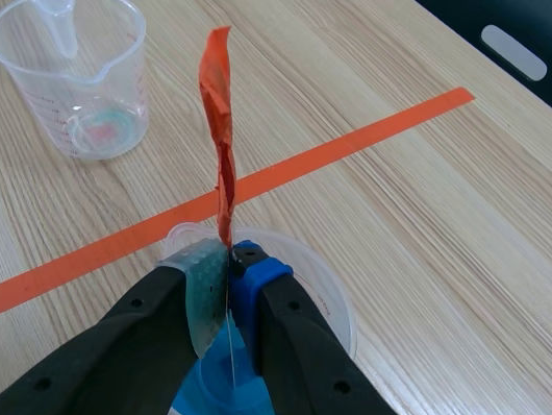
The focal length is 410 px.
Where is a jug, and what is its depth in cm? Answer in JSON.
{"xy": [71, 54], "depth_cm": 29.9}
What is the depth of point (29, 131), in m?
0.318
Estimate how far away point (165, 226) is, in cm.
28.8
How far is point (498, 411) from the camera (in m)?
0.247
